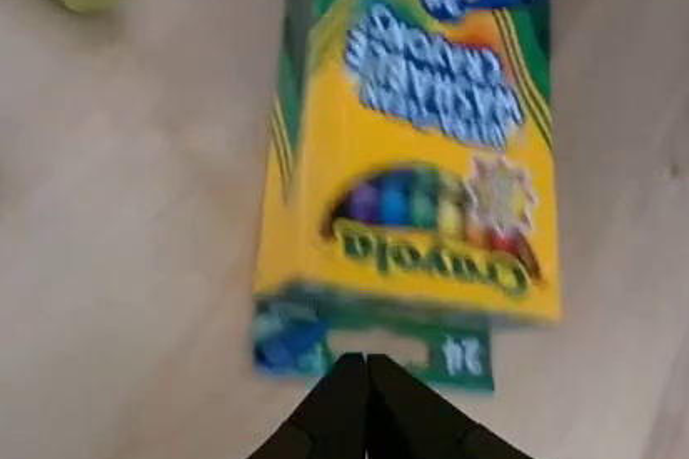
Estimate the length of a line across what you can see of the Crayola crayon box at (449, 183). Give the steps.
Actual size: about 7.4 cm
Edge pixels: (266, 183), (554, 183)
Size in the image = 554 - 266 = 288 px
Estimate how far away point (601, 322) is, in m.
0.18
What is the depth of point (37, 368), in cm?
11.4
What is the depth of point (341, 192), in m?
0.12
